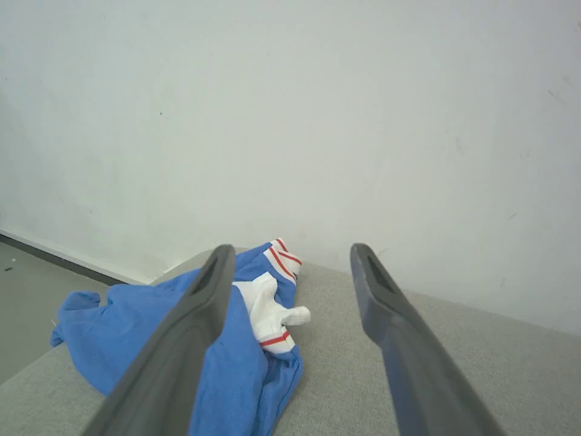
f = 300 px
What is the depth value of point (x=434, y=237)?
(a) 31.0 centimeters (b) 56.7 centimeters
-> b
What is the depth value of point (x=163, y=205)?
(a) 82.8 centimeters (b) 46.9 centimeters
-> a
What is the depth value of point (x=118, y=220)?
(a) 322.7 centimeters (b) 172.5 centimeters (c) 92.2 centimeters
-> c
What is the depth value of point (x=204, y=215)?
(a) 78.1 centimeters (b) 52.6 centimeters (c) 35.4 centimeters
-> a
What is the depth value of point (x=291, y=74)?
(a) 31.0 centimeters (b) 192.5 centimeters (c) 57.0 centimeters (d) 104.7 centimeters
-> c
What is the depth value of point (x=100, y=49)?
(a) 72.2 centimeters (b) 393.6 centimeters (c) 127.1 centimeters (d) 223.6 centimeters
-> a
